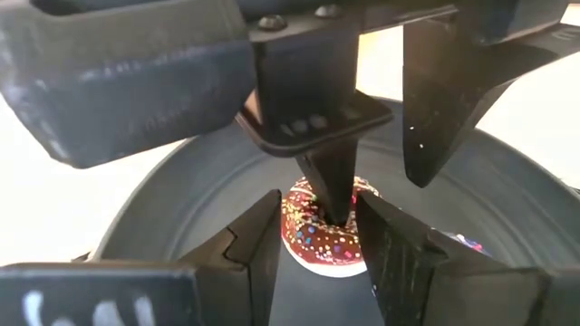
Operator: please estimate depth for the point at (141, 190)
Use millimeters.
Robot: Approx. 124mm.
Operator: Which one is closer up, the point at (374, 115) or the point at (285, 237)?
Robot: The point at (374, 115).
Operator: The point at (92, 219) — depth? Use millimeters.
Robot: Approx. 157mm.
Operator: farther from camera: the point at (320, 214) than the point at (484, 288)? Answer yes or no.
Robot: Yes.
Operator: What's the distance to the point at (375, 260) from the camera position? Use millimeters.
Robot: Approx. 89mm.
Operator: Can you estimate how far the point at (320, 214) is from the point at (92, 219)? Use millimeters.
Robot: Approx. 122mm.
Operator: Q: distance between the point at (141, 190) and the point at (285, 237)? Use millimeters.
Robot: Approx. 64mm.
